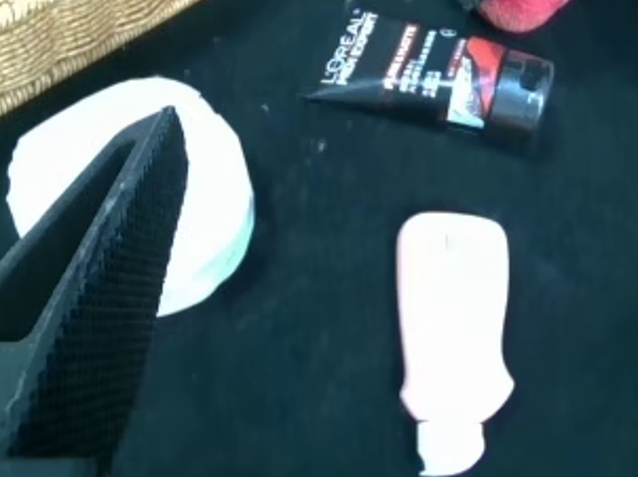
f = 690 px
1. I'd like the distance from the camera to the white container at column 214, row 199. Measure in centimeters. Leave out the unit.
29.8
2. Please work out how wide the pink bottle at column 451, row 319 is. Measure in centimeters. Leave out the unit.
4.7
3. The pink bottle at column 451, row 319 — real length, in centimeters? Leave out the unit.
11.3
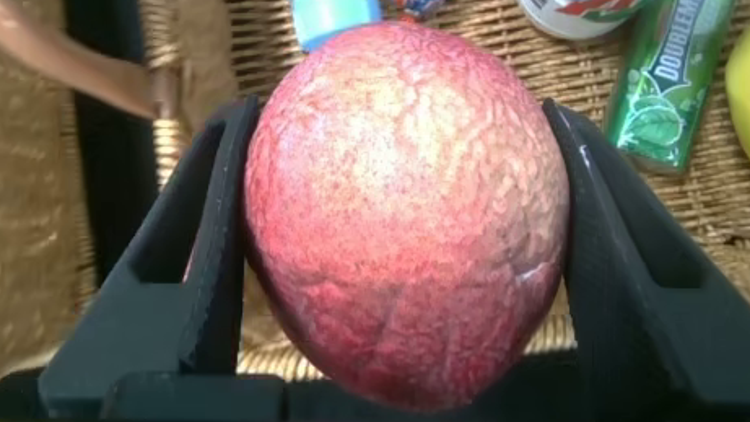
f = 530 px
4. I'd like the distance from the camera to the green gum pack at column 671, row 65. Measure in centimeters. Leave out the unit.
19.2
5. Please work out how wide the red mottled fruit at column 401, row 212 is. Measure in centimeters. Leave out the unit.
6.4
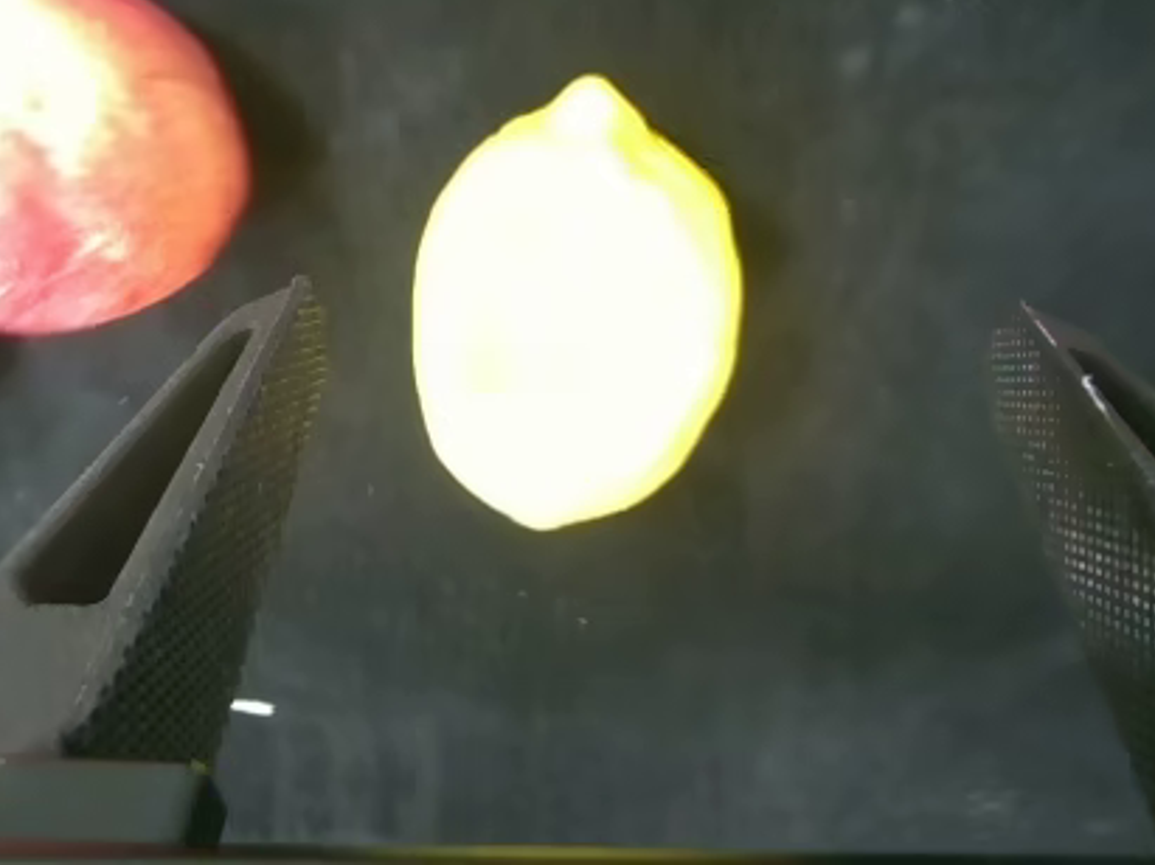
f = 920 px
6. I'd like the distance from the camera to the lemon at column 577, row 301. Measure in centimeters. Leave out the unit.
15.3
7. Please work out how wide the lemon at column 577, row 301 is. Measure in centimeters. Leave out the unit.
7.1
